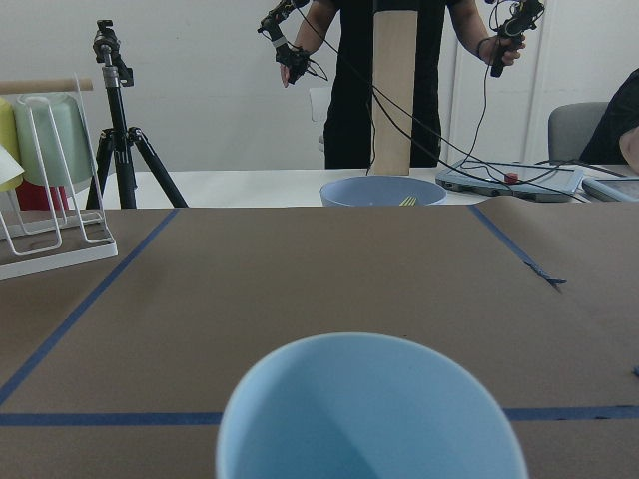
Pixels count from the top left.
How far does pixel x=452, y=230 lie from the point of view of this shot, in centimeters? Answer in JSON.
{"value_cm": 54.3}
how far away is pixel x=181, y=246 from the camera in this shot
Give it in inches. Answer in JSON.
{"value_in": 19.9}
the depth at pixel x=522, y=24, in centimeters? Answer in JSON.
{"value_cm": 113.9}
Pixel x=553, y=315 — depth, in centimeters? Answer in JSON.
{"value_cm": 36.4}
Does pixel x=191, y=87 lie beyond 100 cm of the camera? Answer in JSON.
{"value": true}
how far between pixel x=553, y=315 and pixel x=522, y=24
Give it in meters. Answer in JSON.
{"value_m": 1.026}
